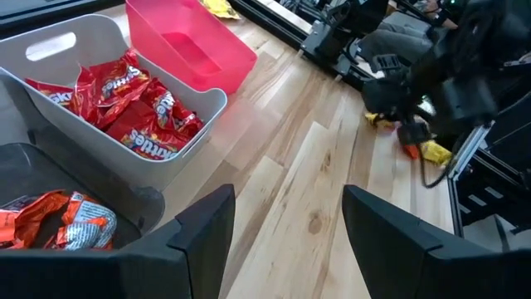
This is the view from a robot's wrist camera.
Operator: how far is the red candy pack at pixel (155, 142) off the gripper centerline, left or right?
a: 13.1 cm left
b: 13.1 cm right
Robot: a: 13.1 cm left
Operator: Distance the end effector must still advance to draw level with the red candy pack at pixel (155, 142)?
a: 9.3 cm
b: 17.7 cm
c: 33.7 cm
Robot: b: 17.7 cm
